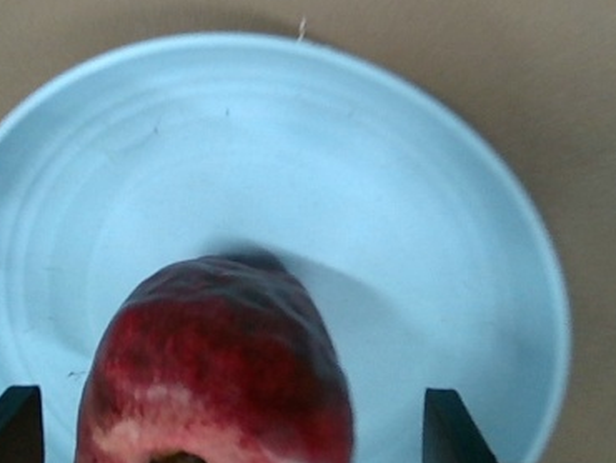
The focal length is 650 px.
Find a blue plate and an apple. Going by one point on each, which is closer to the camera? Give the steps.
Blue plate: pixel (177, 149), depth ≈ 20.0 cm
Apple: pixel (213, 437), depth ≈ 13.9 cm
Comparison: 13.9 < 20.0
Closer: apple
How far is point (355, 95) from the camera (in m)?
0.182
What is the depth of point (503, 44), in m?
0.185
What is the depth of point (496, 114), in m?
0.192
